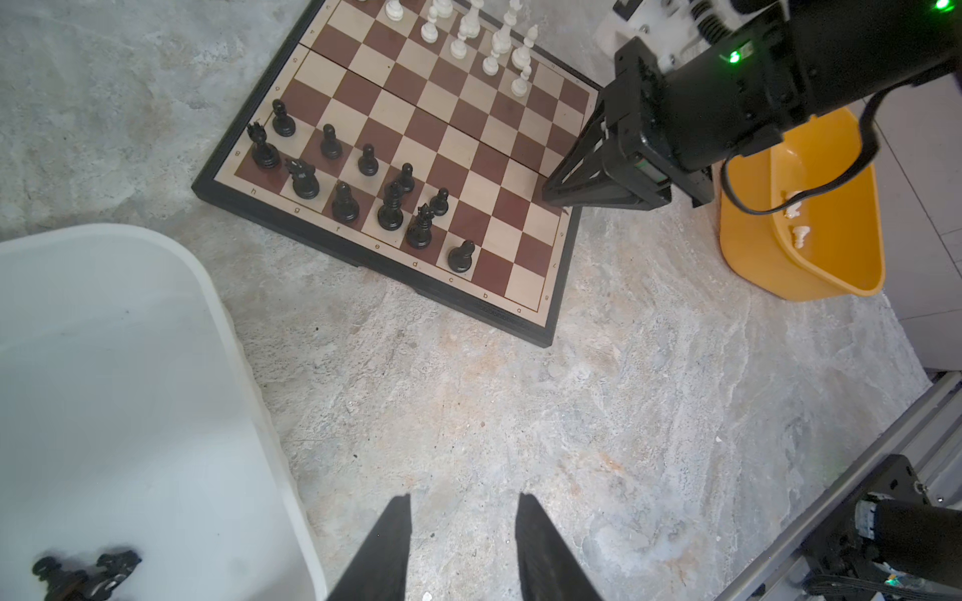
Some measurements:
<question>which way does the board at [355, 73] need to move to get to the white plastic tub at [142, 458]? left or right? Format: JSON</question>
<answer>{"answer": "left"}</answer>
<question>Would the black pawn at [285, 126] have to shift to the right or to the left to be centred horizontally in the shot? Format: JSON</question>
<answer>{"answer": "right"}</answer>
<question>gripper goes 5.1 cm forward, fingertips past the white plastic tub at [142, 458]? Format: JSON</question>
<answer>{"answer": false}</answer>
<question>Does the white plastic tub at [142, 458] need to move down or up in the image so that it reaches the black pawn? Format: JSON</question>
<answer>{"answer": "up"}</answer>
